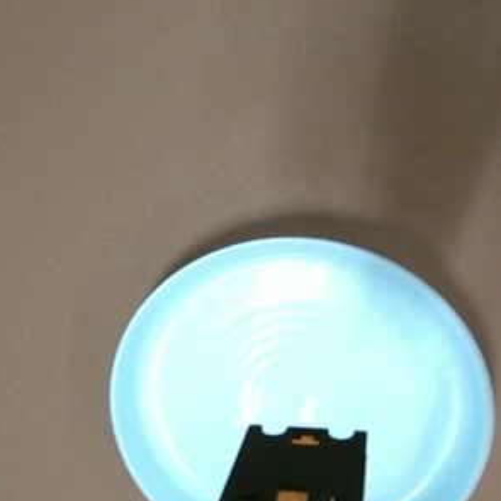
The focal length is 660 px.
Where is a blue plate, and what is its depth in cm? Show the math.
Pixel: (274, 333)
Edges: (113, 379), (492, 403)
Apparent size = √((492 - 113)² + (403 - 379)²) = 380 px
Real size ≈ 18.2 cm
Distance = focal length · real size / apparent size = 660 · 18.2 / 380 = 31.6 cm
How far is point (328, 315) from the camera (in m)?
0.307
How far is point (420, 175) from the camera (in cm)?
28.7
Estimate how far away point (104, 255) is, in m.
0.309
